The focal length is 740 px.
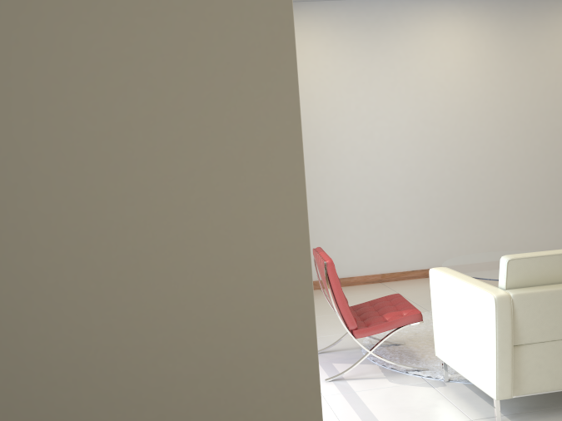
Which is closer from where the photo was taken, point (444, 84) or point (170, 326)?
point (170, 326)

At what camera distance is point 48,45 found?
2043 mm

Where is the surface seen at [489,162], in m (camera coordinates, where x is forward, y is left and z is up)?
(8.46, -2.41, 0.55)

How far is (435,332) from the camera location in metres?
4.91

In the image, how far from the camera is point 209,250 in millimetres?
2163

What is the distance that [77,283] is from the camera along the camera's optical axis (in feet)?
6.92

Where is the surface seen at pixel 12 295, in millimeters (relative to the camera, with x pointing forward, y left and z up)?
(2085, 741, -233)

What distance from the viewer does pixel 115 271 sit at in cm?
212

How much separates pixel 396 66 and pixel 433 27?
2.08 feet

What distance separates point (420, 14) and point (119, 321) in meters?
6.87

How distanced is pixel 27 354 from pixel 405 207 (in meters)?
6.58

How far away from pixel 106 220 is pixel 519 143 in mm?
7217

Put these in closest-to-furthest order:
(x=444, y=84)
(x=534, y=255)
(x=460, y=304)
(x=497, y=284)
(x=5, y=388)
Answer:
(x=5, y=388)
(x=534, y=255)
(x=460, y=304)
(x=497, y=284)
(x=444, y=84)

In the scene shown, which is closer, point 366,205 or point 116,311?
point 116,311

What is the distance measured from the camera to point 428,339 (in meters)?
5.92

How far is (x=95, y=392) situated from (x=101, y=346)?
128 mm

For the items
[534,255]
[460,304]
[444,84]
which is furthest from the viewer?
[444,84]

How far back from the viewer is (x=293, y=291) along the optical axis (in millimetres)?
2212

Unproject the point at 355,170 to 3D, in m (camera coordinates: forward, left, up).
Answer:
(8.20, -0.83, 0.44)

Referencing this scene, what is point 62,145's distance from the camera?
2073 millimetres

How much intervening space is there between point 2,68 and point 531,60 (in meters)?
7.53

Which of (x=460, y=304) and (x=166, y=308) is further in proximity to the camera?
(x=460, y=304)

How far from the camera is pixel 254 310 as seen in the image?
2.20 metres
